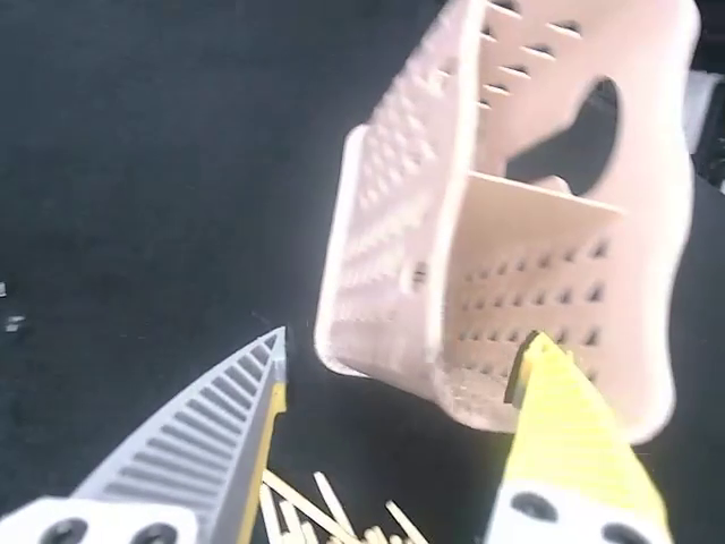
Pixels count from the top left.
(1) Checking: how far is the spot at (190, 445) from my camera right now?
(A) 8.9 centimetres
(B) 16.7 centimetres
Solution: (A) 8.9 centimetres
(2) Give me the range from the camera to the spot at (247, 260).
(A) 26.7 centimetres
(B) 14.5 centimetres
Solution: (A) 26.7 centimetres
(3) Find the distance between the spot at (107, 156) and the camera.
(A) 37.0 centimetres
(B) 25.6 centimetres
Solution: (B) 25.6 centimetres
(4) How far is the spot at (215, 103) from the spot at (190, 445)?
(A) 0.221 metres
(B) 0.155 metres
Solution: (A) 0.221 metres
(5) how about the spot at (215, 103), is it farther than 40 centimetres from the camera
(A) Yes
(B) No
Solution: (B) No
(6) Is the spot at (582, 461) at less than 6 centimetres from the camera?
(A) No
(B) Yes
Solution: (A) No
